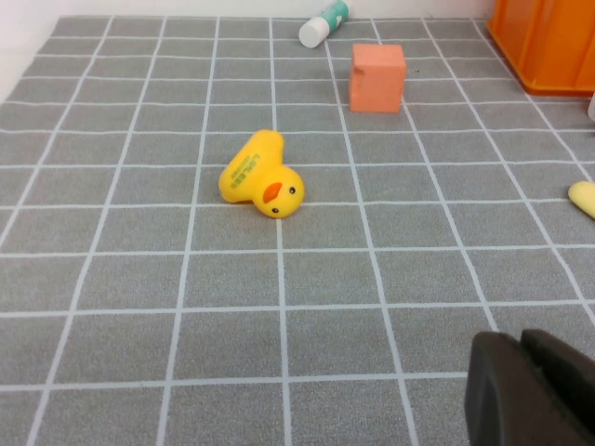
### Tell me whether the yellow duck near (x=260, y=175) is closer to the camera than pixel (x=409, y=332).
no

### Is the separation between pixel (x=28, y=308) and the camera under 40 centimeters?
yes

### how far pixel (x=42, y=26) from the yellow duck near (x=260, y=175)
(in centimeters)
around 38.5 centimeters

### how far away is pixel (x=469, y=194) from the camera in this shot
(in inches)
around 13.4 inches

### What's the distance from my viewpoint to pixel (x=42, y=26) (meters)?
around 0.557 meters

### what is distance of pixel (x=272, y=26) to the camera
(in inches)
around 21.4 inches

